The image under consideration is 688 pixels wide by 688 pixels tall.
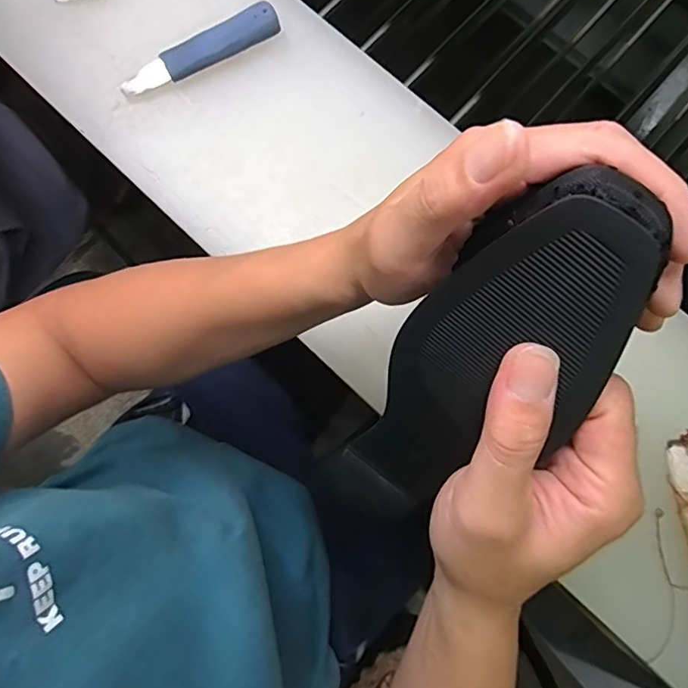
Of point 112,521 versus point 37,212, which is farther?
point 37,212

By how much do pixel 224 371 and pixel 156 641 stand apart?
0.341 meters

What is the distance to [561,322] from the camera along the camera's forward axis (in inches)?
7.48

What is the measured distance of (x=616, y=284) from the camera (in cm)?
17.4

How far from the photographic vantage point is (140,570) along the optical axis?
31.0 cm

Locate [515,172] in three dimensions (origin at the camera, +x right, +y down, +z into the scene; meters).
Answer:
(0.052, -0.053, 0.151)

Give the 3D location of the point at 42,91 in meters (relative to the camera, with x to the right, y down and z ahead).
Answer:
(-0.286, -0.242, 0.464)

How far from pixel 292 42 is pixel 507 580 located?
1.541 feet

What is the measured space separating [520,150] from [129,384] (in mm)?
298

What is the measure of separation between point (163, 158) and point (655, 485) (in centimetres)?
50.0

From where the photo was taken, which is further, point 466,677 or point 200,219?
point 200,219

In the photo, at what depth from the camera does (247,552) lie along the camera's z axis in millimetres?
359

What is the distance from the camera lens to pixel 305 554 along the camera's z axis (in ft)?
1.574

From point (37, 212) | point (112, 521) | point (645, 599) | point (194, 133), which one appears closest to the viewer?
point (112, 521)

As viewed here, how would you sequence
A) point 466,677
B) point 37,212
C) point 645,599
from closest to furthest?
point 466,677 < point 645,599 < point 37,212

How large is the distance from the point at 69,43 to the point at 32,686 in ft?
1.669

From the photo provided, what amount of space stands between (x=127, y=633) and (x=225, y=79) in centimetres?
43.4

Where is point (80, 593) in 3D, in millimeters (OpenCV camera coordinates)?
(-133, 123, 278)

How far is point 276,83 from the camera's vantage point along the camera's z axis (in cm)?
45.8

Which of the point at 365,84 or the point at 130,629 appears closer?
the point at 130,629

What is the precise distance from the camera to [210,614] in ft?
1.042

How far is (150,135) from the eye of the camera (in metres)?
0.458

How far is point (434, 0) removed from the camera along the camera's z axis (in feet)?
2.446
